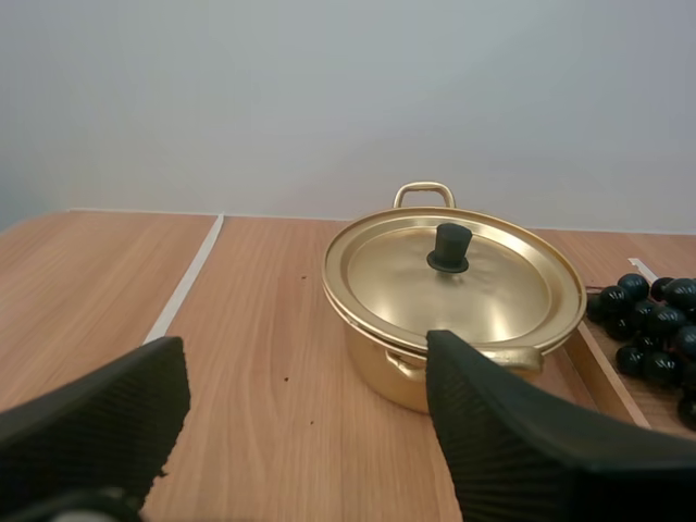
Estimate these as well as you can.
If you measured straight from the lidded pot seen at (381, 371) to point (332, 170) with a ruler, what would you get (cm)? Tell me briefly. Approximately 27.0 cm.
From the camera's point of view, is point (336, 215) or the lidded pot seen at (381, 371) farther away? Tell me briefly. Point (336, 215) is more distant.
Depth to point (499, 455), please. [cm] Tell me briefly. Approximately 7.2 cm.
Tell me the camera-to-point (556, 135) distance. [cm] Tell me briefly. Roughly 44.2 cm.
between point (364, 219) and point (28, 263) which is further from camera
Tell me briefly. Point (28, 263) is more distant.
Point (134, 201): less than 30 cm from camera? no
